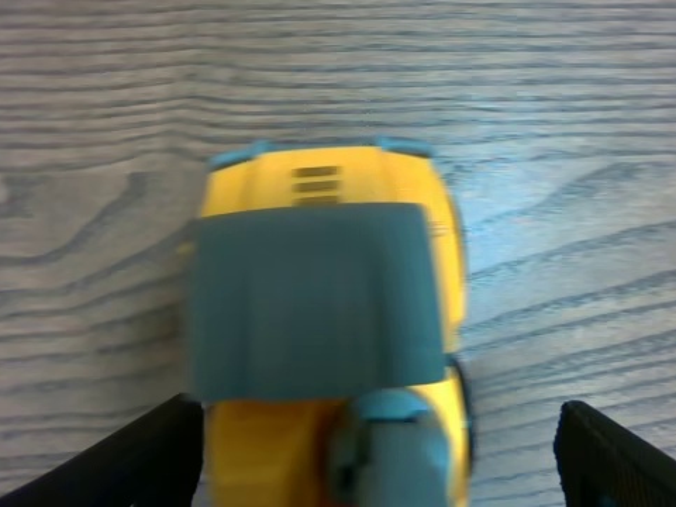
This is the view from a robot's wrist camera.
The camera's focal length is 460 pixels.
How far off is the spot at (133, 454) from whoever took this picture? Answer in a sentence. It's roughly 7.2 cm from the lens.
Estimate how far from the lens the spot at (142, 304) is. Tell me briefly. 13.9 cm.
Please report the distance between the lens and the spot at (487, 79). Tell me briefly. 13.4 cm, roughly.
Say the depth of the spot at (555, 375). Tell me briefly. Close to 13.1 cm.
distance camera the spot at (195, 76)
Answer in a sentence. It's about 14.0 cm away.
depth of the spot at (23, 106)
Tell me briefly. 14.3 cm, roughly.
